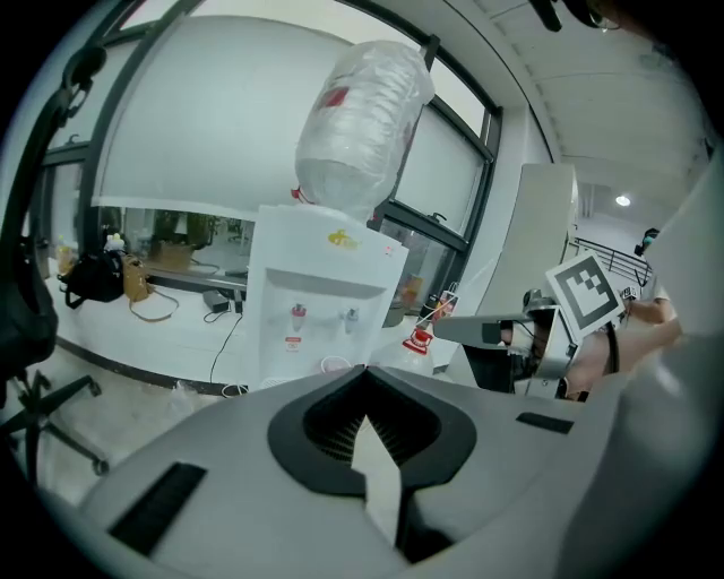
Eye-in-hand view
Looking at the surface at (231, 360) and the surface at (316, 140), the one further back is the surface at (231, 360).
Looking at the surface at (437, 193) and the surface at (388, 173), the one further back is the surface at (437, 193).
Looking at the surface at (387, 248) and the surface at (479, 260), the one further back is the surface at (479, 260).
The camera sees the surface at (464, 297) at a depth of 1250 millimeters.
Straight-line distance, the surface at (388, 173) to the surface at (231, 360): 811 millimeters.
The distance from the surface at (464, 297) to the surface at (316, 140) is 1391 millimeters.
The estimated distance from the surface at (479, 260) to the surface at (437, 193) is 613 millimeters.
